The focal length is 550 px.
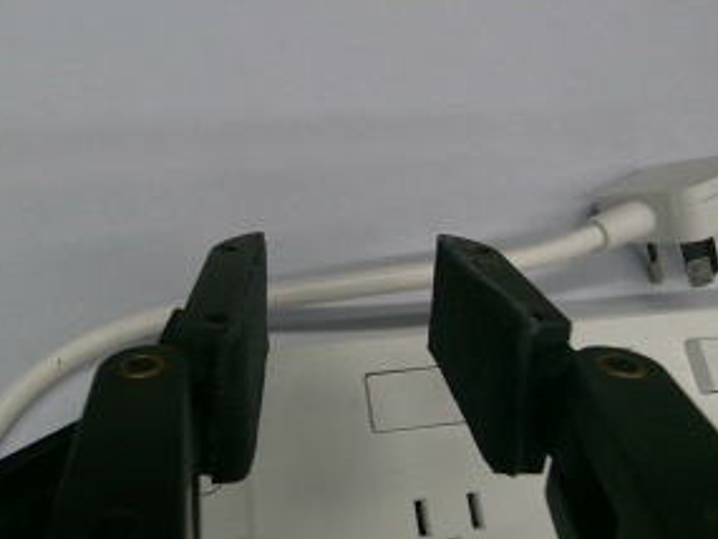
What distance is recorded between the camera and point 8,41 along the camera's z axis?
0.544ft

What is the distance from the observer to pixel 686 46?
0.745 ft

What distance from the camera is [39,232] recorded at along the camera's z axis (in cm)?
14.9

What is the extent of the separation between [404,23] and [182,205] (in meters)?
0.11

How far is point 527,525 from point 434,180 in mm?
104

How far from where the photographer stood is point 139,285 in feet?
0.49

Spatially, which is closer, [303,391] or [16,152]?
[303,391]

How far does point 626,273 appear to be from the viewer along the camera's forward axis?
0.18m

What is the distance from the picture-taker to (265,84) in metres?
0.18

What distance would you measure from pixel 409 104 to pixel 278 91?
4.5 centimetres

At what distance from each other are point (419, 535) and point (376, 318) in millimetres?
61

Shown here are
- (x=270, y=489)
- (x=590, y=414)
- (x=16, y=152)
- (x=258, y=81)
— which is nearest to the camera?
(x=590, y=414)

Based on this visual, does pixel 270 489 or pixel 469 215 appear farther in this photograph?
pixel 469 215

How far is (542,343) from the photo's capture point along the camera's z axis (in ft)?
0.26

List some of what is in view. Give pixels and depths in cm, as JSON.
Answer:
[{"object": "white plug", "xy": [691, 202], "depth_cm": 15.8}]

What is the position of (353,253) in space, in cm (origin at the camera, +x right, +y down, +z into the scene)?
(-0.2, -0.5, 16.7)

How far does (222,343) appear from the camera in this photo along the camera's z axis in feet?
0.25

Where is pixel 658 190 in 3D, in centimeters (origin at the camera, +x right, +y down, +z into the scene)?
(8.5, -2.3, 16.3)
